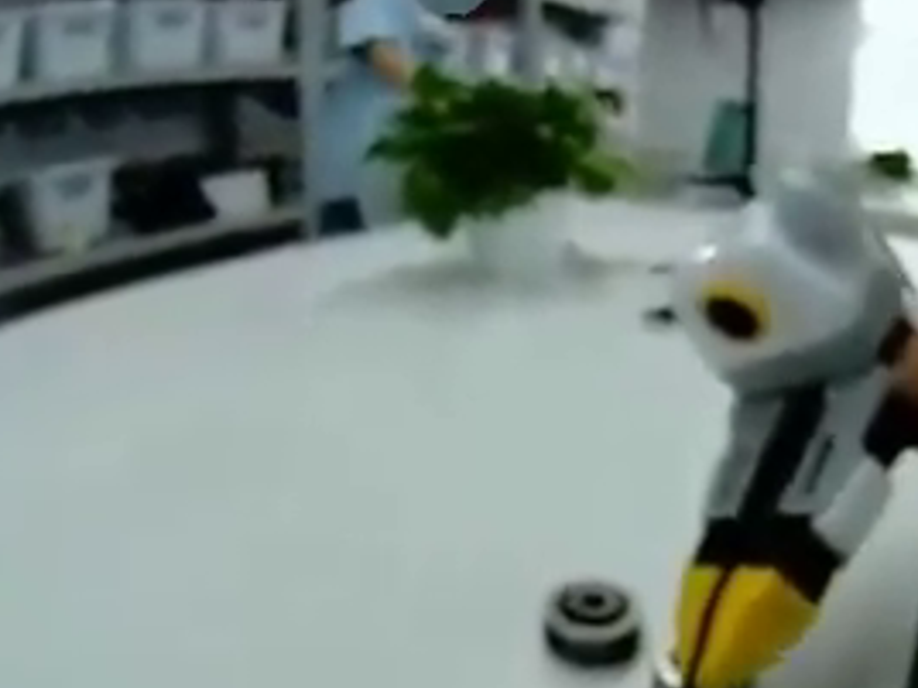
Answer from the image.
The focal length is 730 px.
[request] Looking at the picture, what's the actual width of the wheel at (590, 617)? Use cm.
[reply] 4.0cm.
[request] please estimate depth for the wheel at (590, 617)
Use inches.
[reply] 11.8in.
